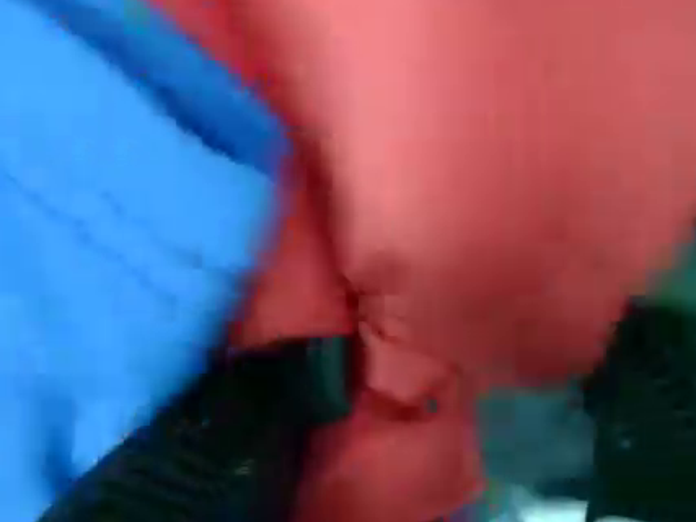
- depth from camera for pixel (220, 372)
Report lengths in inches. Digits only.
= 4.5
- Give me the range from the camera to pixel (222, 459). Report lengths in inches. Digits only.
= 3.8
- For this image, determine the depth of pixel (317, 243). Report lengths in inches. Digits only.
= 4.5
